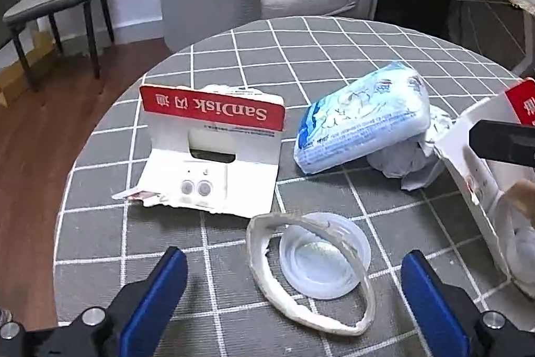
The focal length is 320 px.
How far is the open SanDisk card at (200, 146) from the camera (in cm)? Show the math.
Real size ~ 6.1 cm
Edge pixels: (193, 209), (207, 85)
Size in the image = sqrt((207 - 193)**2 + (209 - 85)**2) = 125 px
Distance = focal length * real size / size in the image = 320 * 6.1 / 125 = 15.6 cm
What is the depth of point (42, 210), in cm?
70.7
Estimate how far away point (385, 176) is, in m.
0.184
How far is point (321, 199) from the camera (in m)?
0.168
